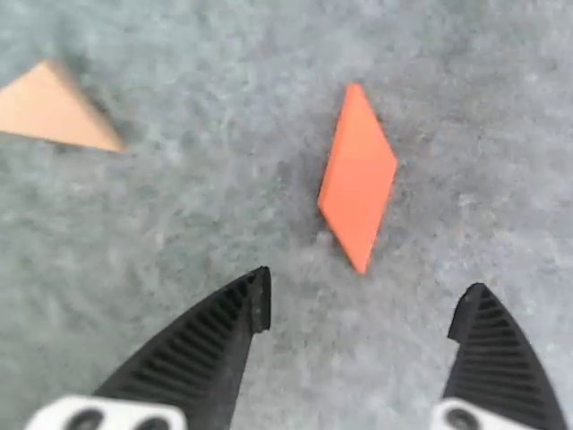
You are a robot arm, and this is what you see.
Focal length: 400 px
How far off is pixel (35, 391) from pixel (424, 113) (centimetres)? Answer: About 18.9 cm apart.
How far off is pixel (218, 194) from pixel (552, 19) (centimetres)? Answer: About 15.7 cm apart.
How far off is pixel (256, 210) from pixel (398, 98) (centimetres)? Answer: About 7.1 cm apart.
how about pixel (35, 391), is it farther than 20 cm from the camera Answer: no
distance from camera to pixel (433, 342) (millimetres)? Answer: 198 mm, roughly.
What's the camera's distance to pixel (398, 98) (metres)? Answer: Roughly 0.160 m from the viewpoint.
